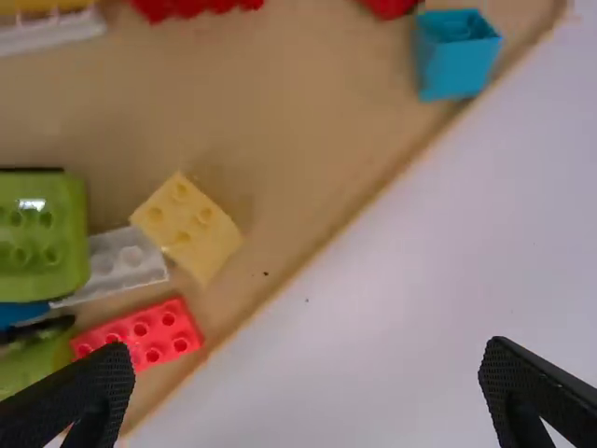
<question>Find the distance between the red block at (141, 334) and the camera. I need it in centimeters. Roughly is fine.</question>
<answer>approximately 20 cm</answer>
<question>Distance of the white block at (126, 261) relative to pixel (297, 236) (centimeters)? Roughly is fine.</question>
<answer>approximately 9 cm</answer>
<question>Is the white block at (126, 261) or is pixel (409, 341) the farther one from the camera?</question>
<answer>pixel (409, 341)</answer>
<question>Please tell me the depth of the loose yellow block at (186, 224) as seen from the camera. I need it in centimeters. Roughly is fine.</question>
<answer>approximately 18 cm</answer>
<question>At what distance from the camera does pixel (301, 298) appear (centimeters)? Roughly is fine.</question>
<answer>approximately 22 cm</answer>
<question>Measure pixel (301, 298) to the loose yellow block at (186, 224), straight line. I need it in centimeters. Roughly is fine.</question>
<answer>approximately 8 cm</answer>
<question>Could you work out the distance between pixel (339, 399) and the red block at (141, 334) (centimeters)? Roughly is fine.</question>
<answer>approximately 13 cm</answer>
